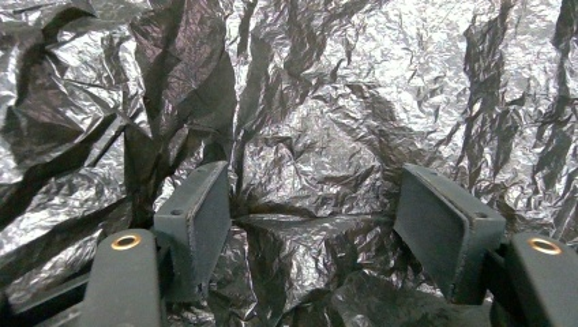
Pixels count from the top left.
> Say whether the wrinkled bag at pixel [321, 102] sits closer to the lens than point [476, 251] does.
No
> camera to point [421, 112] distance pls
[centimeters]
Approx. 10.2 cm
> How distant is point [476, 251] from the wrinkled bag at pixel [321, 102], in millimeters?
Approx. 64 mm
